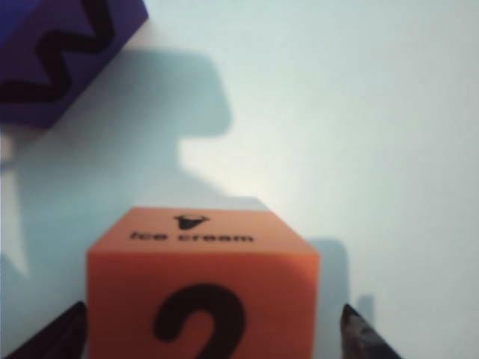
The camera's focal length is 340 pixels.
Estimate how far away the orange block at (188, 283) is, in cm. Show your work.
Real size: about 4.8 cm
Endpoints: (88, 283), (317, 283)
Apparent size = 317 - 88 = 229 px
Distance from the camera = focal length * real size / apparent size = 340 * 4.8 / 229 = 7.1 cm
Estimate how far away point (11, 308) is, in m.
0.115
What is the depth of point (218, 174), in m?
0.120
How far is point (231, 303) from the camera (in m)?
0.073
